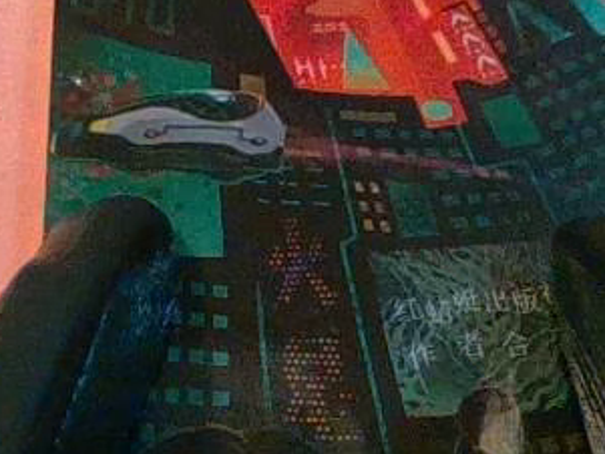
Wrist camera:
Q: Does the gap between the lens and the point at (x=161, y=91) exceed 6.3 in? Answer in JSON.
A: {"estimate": false}
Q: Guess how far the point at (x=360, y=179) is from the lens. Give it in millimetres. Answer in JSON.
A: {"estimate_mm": 110}
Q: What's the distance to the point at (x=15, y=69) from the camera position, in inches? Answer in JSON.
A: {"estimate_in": 4.8}
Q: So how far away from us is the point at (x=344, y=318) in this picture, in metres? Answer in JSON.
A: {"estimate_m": 0.102}
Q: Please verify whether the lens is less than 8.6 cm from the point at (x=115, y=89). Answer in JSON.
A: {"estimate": false}
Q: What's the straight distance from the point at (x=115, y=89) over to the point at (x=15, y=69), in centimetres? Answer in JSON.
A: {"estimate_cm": 1.8}
